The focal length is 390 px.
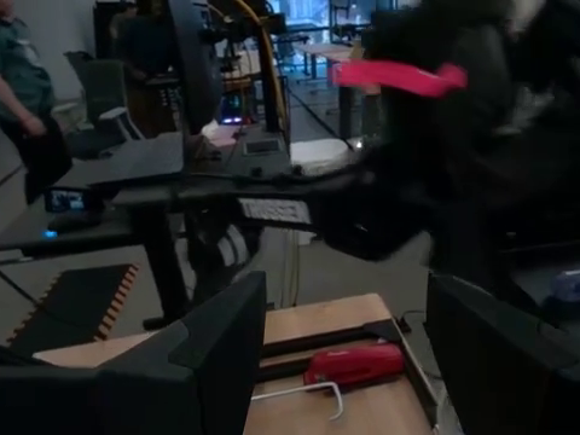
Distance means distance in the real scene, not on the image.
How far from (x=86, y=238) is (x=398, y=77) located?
0.99 metres

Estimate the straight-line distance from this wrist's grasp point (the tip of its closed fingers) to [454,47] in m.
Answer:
0.14

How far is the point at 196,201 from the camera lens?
968mm

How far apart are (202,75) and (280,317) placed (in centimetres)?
58.9

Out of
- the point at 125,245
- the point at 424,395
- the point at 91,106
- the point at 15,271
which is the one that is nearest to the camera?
the point at 424,395

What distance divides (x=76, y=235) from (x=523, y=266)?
100.4 cm

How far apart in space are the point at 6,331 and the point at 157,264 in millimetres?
1751

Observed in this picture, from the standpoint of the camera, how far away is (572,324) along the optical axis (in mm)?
275

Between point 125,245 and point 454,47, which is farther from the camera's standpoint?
point 125,245

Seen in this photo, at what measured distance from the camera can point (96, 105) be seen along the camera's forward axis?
3.13 m

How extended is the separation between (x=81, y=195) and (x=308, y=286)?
1.38m

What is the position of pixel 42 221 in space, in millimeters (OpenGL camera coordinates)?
(-662, -11, -1068)

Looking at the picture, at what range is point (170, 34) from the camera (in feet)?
2.52

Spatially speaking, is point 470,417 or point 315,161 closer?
point 470,417

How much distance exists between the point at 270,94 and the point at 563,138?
1.11 metres

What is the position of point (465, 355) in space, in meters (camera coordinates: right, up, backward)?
(0.037, -0.029, -0.080)

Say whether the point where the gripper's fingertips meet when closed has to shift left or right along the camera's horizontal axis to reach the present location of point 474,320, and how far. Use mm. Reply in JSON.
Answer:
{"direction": "right", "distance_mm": 21}

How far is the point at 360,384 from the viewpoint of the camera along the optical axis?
2.250 feet

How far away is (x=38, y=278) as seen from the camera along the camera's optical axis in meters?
2.55

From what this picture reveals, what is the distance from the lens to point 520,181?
7.48 inches

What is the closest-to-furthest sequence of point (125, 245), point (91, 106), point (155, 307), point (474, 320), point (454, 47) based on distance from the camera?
point (474, 320) → point (454, 47) → point (125, 245) → point (155, 307) → point (91, 106)

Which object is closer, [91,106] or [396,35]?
[396,35]

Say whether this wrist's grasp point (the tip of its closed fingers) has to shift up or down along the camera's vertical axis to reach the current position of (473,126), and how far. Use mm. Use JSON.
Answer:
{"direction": "up", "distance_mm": 63}

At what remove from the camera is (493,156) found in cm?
19.3

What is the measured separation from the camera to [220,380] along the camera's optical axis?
0.07 m

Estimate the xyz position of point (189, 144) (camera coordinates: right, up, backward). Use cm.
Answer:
(-26.6, 19.3, -104.4)

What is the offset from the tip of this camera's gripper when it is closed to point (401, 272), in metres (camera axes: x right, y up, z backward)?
(0.631, -0.298, -2.120)
